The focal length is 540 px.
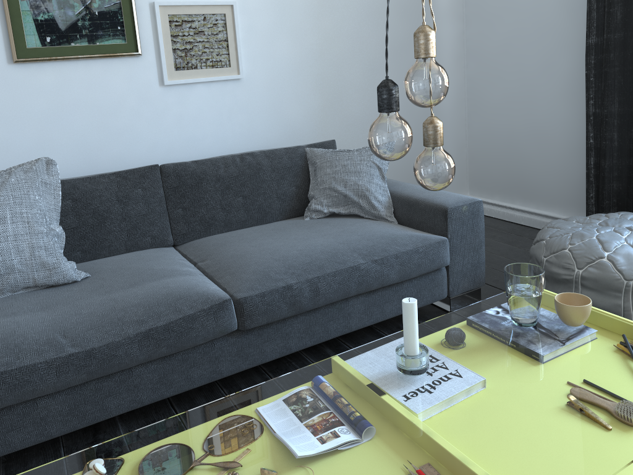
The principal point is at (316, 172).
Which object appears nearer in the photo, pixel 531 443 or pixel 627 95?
pixel 627 95

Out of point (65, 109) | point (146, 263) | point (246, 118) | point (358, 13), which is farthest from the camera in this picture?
point (358, 13)

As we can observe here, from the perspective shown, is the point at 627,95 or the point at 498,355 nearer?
the point at 627,95

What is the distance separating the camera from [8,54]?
241cm

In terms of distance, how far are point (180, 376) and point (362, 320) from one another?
0.72m

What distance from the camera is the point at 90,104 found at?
2.60 metres

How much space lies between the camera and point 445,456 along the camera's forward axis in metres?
9.96

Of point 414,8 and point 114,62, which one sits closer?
point 114,62

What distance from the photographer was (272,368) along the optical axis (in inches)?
80.4

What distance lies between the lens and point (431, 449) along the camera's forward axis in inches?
398

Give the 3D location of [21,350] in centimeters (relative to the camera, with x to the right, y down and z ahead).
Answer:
(-84, 51, 156)

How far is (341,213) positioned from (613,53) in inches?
61.3

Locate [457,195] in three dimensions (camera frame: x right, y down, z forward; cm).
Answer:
(63, 10, 243)

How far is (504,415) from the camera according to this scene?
10039mm

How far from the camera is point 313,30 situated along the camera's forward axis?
3153 millimetres

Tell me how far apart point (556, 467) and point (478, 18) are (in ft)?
28.6

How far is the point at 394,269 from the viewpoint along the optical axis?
2.12 m

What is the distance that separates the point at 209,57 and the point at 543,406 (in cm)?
969

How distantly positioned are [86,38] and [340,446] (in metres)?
10.0

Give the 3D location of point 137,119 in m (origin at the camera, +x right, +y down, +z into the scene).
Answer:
(-0.89, -0.27, 2.72)

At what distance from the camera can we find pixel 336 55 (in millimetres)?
3250

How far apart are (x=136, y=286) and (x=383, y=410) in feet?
33.0

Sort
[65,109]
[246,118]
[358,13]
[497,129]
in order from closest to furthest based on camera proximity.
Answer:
[65,109] < [246,118] < [358,13] < [497,129]
